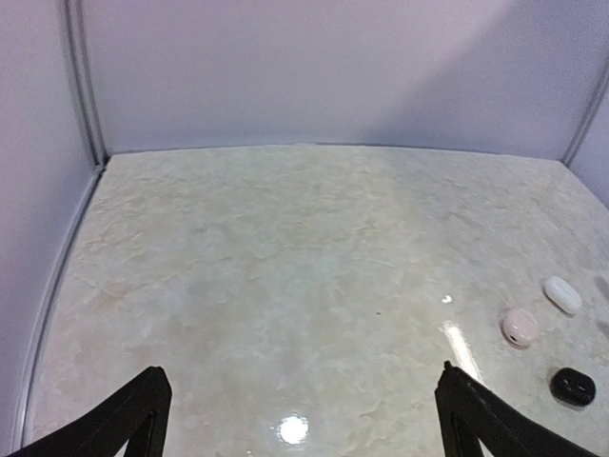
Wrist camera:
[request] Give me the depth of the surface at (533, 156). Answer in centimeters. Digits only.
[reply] 71.8
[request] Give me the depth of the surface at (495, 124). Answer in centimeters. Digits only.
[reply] 62.3
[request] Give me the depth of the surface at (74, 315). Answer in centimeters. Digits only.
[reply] 27.4
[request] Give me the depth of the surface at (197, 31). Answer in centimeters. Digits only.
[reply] 41.1
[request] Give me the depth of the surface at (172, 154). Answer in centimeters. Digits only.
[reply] 50.2
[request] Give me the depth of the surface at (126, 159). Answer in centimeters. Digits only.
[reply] 48.3
